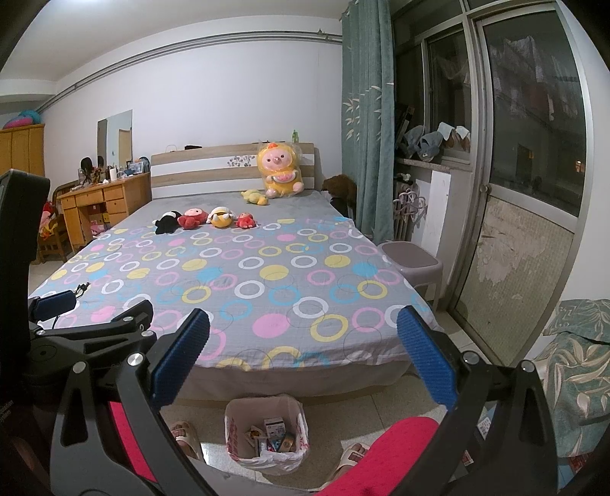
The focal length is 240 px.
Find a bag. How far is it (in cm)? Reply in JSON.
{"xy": [276, 159], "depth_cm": 198.5}
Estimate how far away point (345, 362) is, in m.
0.544
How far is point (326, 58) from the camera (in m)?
1.892
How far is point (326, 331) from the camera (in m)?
0.594
